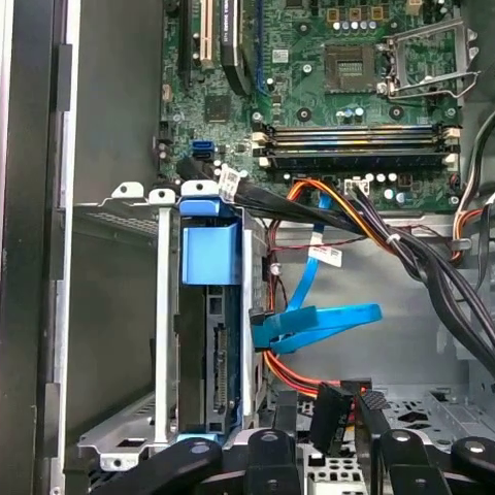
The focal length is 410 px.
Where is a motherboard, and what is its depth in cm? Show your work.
Location: (335, 92)
Opposite edges: (162, 89), (459, 109)
Size in the image = sqrt((459 - 162)^2 + (109 - 89)^2) = 298 px
True size ≈ 24.2 cm
Distance from the camera = focal length * true size / size in the image = 410 * 24.2 / 298 = 33.3 cm
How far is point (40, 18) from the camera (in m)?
0.180
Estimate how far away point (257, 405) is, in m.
0.207
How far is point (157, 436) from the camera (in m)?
0.184
